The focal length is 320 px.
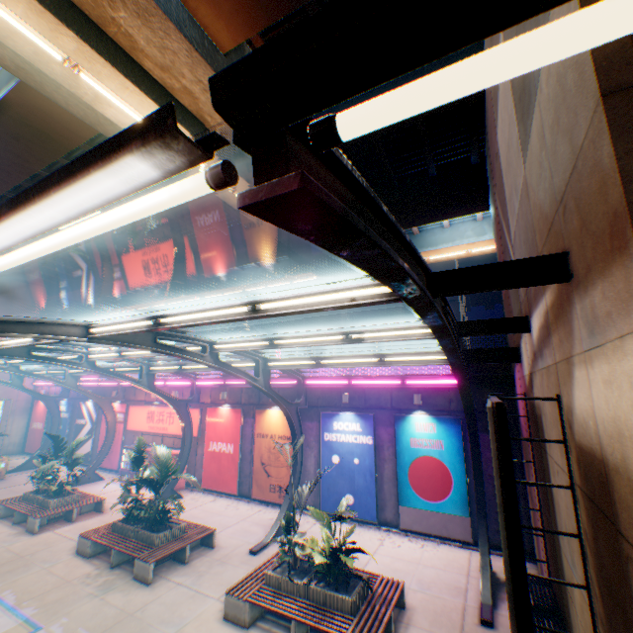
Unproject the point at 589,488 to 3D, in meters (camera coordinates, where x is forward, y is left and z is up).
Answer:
(3.29, -2.84, -1.78)

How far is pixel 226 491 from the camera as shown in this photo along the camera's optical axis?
16.9 m

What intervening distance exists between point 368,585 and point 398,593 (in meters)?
0.94

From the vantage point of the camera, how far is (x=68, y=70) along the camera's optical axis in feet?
22.7

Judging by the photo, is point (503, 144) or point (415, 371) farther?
point (415, 371)

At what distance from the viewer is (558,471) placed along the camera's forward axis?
193 inches

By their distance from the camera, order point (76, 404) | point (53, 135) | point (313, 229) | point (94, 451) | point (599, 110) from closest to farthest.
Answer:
1. point (313, 229)
2. point (599, 110)
3. point (53, 135)
4. point (94, 451)
5. point (76, 404)

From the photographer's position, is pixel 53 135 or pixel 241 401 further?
pixel 241 401

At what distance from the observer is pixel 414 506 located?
41.3ft

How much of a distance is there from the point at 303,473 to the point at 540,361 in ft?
41.8

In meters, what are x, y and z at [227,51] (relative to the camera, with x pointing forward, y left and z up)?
(7.93, 2.22, 6.63)

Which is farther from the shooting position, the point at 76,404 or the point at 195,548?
the point at 76,404

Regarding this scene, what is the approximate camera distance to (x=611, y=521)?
275 cm

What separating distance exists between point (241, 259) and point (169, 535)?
15.0m

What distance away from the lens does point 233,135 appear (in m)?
1.19

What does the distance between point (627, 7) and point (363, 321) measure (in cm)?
2495

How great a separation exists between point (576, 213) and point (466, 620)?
33.1ft

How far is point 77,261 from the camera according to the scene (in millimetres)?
24781

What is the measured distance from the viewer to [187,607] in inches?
328

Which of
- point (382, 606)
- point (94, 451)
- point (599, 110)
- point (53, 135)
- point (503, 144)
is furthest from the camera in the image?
point (94, 451)

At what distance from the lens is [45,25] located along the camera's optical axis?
6.05 meters

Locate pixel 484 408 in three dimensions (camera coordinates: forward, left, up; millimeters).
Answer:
(12234, -6480, -3575)

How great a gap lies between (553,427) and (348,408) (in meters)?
10.5
